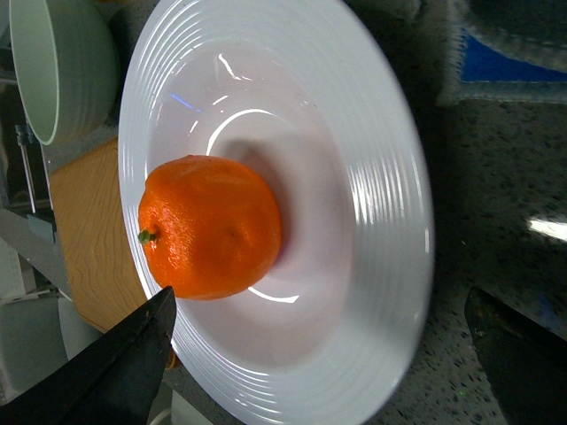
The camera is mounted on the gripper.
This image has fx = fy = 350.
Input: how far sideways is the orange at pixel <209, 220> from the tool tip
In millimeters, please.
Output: left 39
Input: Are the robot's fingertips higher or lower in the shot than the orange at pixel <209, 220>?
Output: lower
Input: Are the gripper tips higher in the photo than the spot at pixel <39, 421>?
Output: yep
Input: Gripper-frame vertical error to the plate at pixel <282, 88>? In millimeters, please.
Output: up 42
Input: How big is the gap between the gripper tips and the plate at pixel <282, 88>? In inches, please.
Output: 3.6
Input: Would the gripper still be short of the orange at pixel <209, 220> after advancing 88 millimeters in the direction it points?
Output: nope
